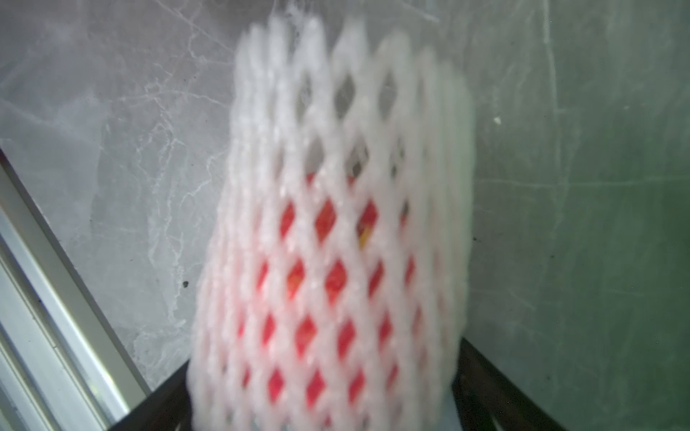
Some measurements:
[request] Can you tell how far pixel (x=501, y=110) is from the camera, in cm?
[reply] approximately 9.9 centimetres
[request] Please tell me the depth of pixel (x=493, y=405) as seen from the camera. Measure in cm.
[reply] approximately 6.9 centimetres
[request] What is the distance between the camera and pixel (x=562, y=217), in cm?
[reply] approximately 9.7 centimetres
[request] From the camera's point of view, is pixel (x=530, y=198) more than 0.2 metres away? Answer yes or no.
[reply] no
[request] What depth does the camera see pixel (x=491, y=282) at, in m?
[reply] approximately 0.101 metres
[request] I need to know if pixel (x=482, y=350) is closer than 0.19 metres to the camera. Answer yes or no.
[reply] yes
